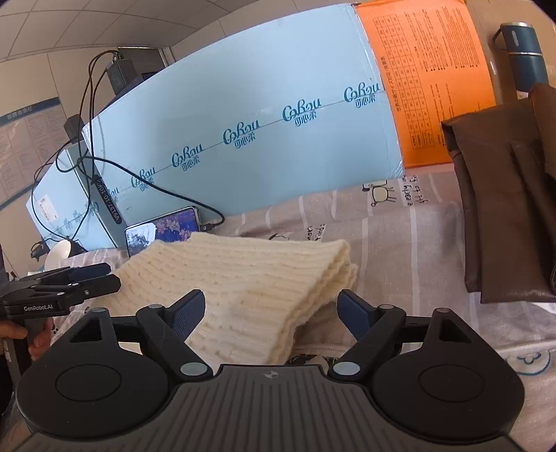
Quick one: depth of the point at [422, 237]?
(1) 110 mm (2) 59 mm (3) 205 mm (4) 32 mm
(3)
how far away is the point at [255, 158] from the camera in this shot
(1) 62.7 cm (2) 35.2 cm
(2)
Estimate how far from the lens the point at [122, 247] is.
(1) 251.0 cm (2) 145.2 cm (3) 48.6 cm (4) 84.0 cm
(3)
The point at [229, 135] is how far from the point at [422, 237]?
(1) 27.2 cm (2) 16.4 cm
(1)
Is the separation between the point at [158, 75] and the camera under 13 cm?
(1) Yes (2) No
(2)
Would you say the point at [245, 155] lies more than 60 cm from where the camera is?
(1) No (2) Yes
(1)
